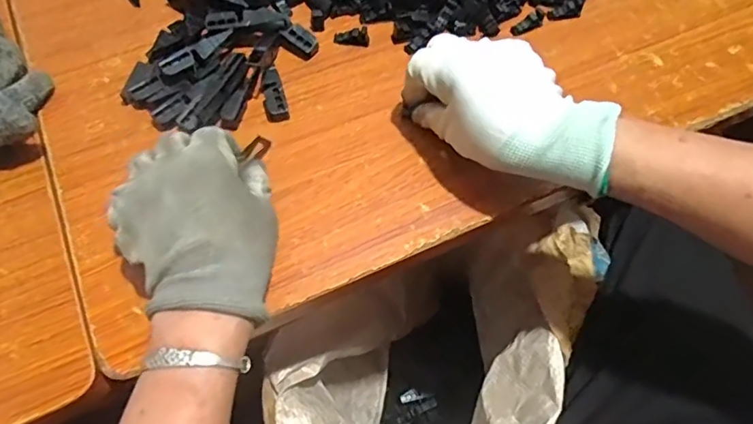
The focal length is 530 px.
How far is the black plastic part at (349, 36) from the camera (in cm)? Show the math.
Edge pixels: (333, 37), (369, 38)
Actual span ~ 3.1 cm
Span in pixels = sqrt((369 - 333)**2 + (38 - 37)**2) = 36 px
Depth = focal length * actual span / span in pixels = 530 * 3.1 / 36 = 45.6 cm
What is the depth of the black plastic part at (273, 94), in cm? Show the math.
Edge pixels: (267, 68), (281, 121)
Actual span ~ 4.5 cm
Span in pixels = sqrt((281 - 267)**2 + (121 - 68)**2) = 55 px
Depth = focal length * actual span / span in pixels = 530 * 4.5 / 55 = 43.4 cm
